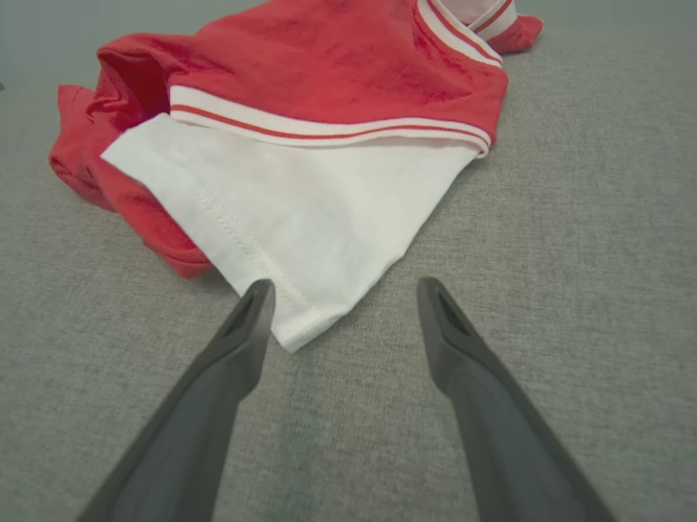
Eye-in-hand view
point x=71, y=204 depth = 21.7 centimetres.
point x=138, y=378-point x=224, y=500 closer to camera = Point x=224, y=500.
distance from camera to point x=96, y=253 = 18.5 centimetres.
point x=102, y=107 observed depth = 17.4 centimetres.
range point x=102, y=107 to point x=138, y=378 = 13.9 centimetres.
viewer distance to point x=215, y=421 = 6.8 centimetres.
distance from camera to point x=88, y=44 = 66.8 centimetres.
